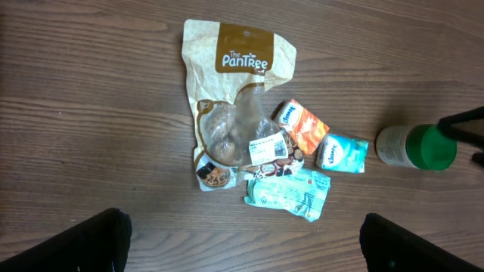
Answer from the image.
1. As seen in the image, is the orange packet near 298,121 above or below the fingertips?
Above
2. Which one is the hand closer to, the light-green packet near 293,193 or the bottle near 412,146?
The light-green packet
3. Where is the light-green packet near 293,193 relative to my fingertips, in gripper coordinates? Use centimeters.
7.1 centimeters right, 15.1 centimeters down, 20.5 centimeters forward
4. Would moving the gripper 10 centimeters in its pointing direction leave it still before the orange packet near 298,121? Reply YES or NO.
YES
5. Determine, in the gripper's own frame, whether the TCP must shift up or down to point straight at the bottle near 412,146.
Down
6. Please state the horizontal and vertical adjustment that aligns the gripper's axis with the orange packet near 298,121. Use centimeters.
7.8 centimeters right, 6.1 centimeters down
